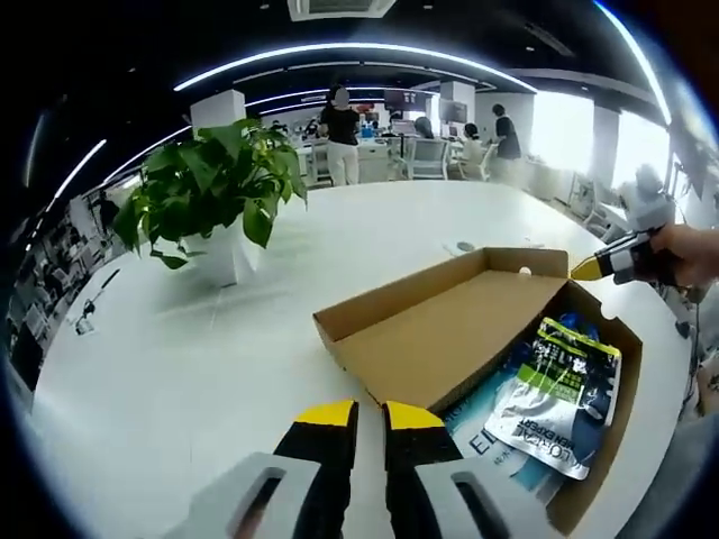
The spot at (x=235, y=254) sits 36.3 cm from the camera.
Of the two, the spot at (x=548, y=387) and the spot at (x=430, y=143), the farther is the spot at (x=430, y=143).
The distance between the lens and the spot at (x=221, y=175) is 25.0 cm.
